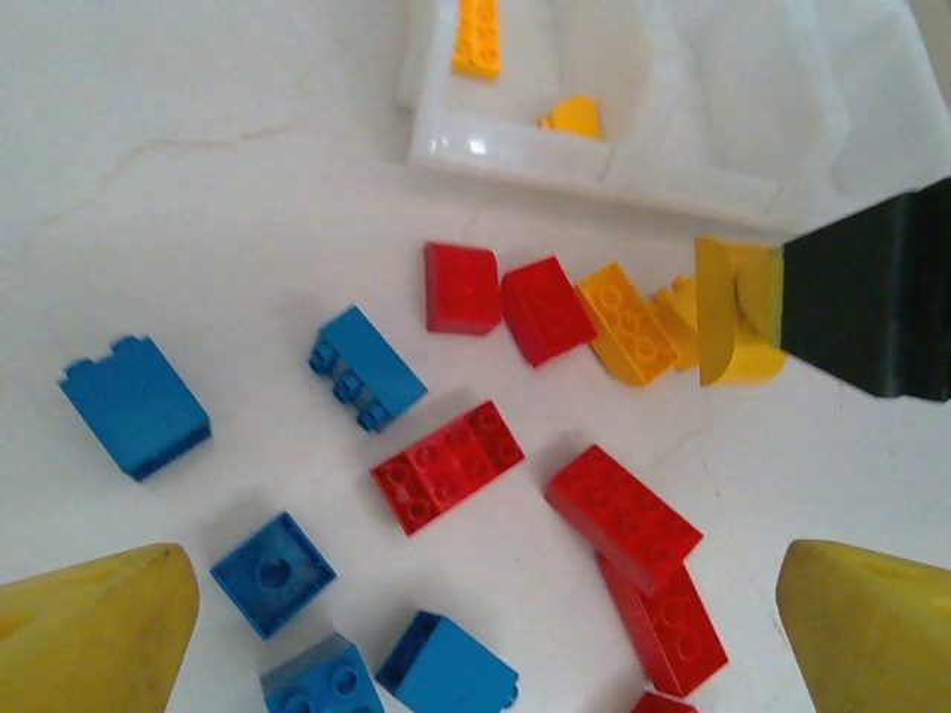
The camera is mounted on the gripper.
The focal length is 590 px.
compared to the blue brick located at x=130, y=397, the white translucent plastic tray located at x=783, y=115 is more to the right in this shot.
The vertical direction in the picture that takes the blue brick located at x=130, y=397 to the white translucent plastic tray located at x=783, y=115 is up.
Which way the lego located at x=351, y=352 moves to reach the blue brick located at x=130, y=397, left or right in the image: left.
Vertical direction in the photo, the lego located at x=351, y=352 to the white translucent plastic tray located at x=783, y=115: up.
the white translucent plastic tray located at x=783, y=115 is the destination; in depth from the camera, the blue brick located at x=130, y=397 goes farther
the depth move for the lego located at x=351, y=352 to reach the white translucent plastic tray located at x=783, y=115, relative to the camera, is farther
